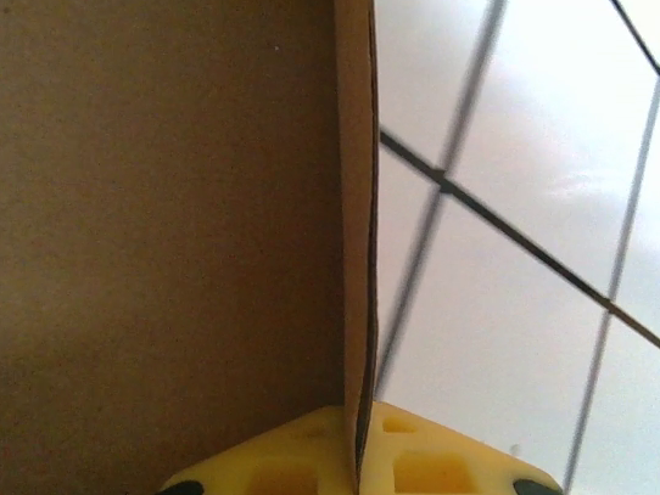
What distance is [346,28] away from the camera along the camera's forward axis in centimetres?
9.7

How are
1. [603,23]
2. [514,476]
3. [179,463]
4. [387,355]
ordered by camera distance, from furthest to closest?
[603,23], [387,355], [179,463], [514,476]

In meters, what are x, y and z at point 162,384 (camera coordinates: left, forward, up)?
(0.029, 0.082, -0.023)

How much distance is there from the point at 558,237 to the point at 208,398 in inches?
4.68

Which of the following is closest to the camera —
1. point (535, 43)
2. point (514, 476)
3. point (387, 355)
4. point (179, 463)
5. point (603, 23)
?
point (514, 476)

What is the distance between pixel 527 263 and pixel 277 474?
102mm

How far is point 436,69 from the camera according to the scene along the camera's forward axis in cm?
11.8

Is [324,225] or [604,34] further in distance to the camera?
[604,34]

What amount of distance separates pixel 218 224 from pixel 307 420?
0.04 m

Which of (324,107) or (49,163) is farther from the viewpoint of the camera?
(324,107)

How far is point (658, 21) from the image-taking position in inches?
7.42

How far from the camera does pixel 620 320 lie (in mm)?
179

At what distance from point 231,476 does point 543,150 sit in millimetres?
128

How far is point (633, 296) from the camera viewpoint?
18.5 cm

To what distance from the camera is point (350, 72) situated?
0.10m

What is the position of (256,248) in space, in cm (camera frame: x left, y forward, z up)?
(1.4, 9.1, 0.0)

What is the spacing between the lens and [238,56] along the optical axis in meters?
0.09

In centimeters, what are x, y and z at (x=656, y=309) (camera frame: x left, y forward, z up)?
(-13.9, 19.8, -2.6)

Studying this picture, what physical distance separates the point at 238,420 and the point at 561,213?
0.12 m

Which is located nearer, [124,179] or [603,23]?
[124,179]

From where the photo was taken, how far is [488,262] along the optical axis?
132mm

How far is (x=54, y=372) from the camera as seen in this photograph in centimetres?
7.3

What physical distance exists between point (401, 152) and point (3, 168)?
0.252 feet
